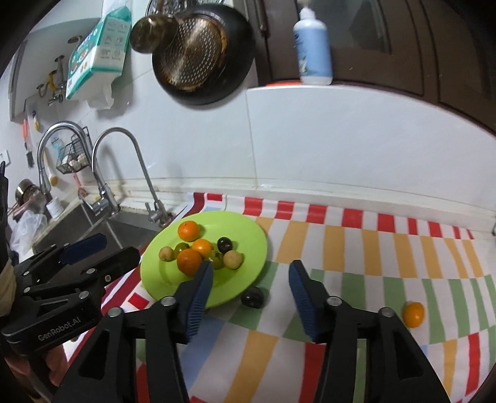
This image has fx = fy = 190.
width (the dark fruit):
2.9 centimetres.
